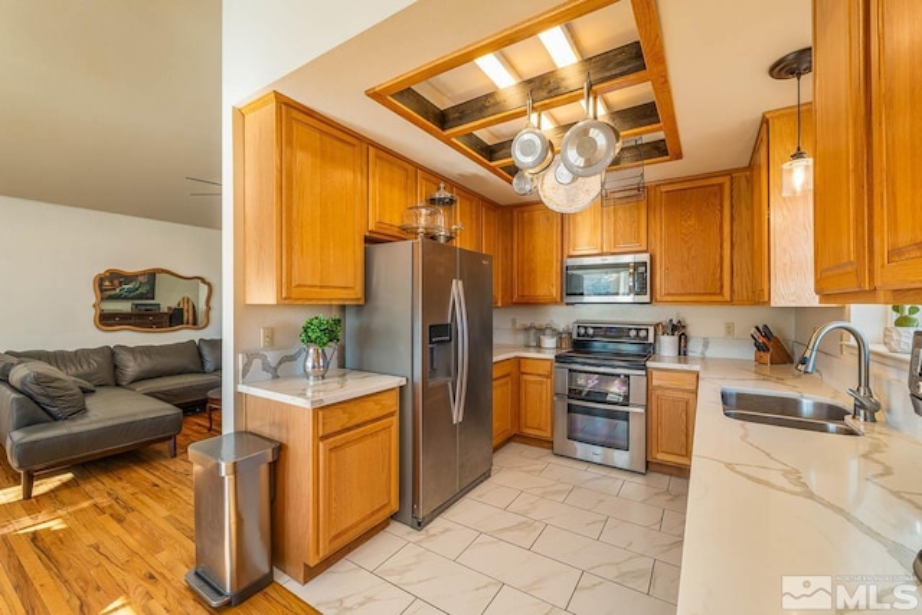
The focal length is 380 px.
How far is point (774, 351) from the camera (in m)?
2.758
